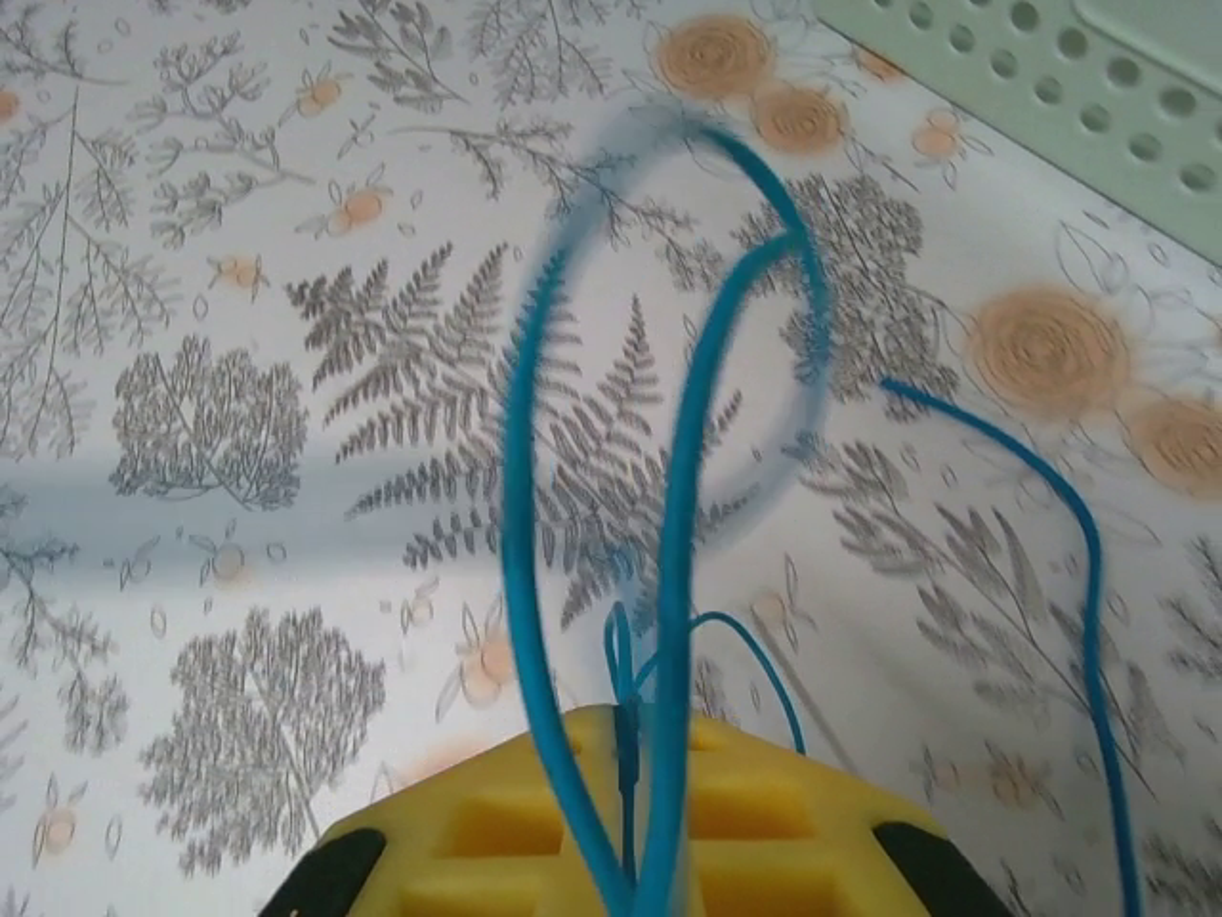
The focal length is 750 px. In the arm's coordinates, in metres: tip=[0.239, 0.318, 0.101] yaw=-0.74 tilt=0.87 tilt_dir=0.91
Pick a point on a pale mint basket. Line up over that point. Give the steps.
Pale mint basket: pixel (1104, 86)
Where the gripper would land: (659, 767)
Offset right in the picture ≈ 0.125 m
Offset up in the picture ≈ 0.157 m
Picture right, in the arm's axes = (cos(yaw), sin(yaw)) = (cos(-0.74), sin(-0.74)) = (0.738, -0.674)
Picture up, in the arm's axes = (-sin(yaw), cos(yaw)) = (0.674, 0.738)
Move = offset right × picture right + offset up × picture up = 0.125 × (0.738, -0.674) + 0.157 × (0.674, 0.738) = (0.198, 0.032) m
New position = tip + move = (0.239, 0.318) + (0.198, 0.032) = (0.437, 0.350) m
Distance to move = √(0.198² + 0.032²) = 0.201 m
Lined up to begin with (within 0.02 m)? 0.201 ≥ 0.02, so no
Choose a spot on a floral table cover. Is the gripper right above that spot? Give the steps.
Floral table cover: pixel (277, 211)
Where the gripper would land: (659, 767)
Offset right in the picture ≈ -0.120 m
Offset up in the picture ≈ 0.174 m
Picture right, in the arm's axes = (cos(yaw), sin(yaw)) = (cos(-0.74), sin(-0.74)) = (0.738, -0.674)
Picture up, in the arm's axes = (-sin(yaw), cos(yaw)) = (0.674, 0.738)
Move = offset right × picture right + offset up × picture up = -0.120 × (0.738, -0.674) + 0.174 × (0.674, 0.738) = (0.029, 0.209) m
New position = tip + move = (0.239, 0.318) + (0.029, 0.209) = (0.268, 0.527) m
Distance to move = √(0.029² + 0.209²) = 0.211 m
Lined up (within 0.02 m)? 0.211 ≥ 0.02, so no
